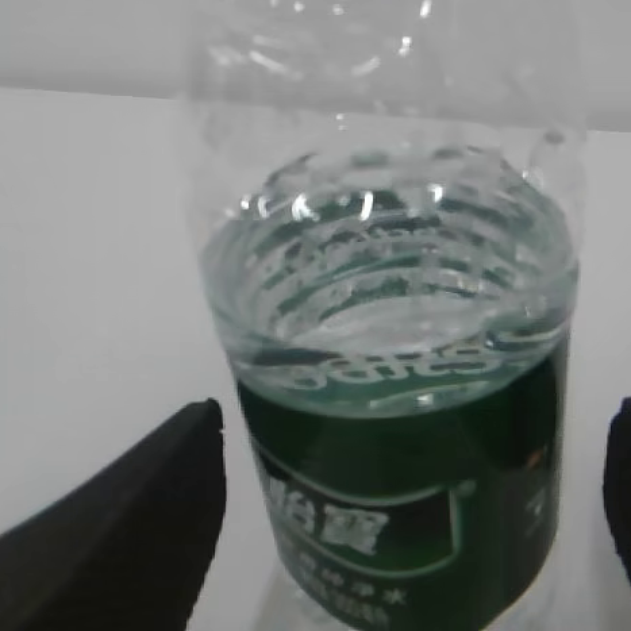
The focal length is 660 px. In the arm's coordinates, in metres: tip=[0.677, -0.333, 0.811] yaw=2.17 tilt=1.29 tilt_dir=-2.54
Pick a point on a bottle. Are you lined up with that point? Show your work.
Bottle: pixel (384, 131)
Going straight down, the gripper lands at: (408, 575)
Offset right in the image ~ -0.009 m
Offset up in the image ~ 0.260 m
Image right, in the arm's axes = (cos(yaw), sin(yaw)) = (cos(2.17), sin(2.17)) = (-0.564, 0.826)
Image up, in the arm's axes = (-sin(yaw), cos(yaw)) = (-0.826, -0.564)
Move = offset right * image right + offset up * image up = -0.009 * (-0.564, 0.826) + 0.260 * (-0.826, -0.564) = (-0.210, -0.154) m
Goal = tip + move = (0.677, -0.333) + (-0.210, -0.154) = (0.467, -0.487) m
Length of the move = sqrt((-0.210)**2 + (-0.154)**2) = 0.260 m
Lined up (within 0.02 m)? 0.260 >= 0.02, so no
